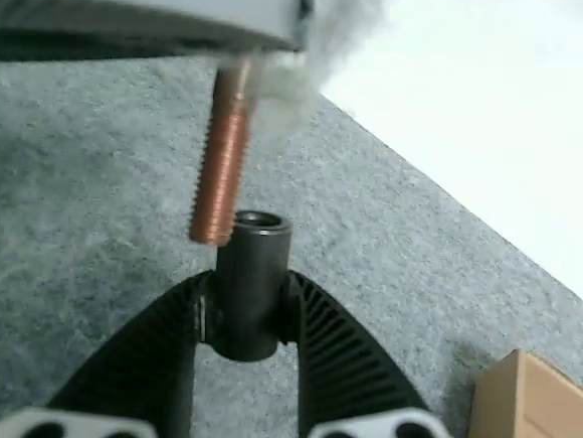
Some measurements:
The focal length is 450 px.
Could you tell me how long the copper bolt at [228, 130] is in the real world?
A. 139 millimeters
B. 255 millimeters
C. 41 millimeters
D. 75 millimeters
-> C
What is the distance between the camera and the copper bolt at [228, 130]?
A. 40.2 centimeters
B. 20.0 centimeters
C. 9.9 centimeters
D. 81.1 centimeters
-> C
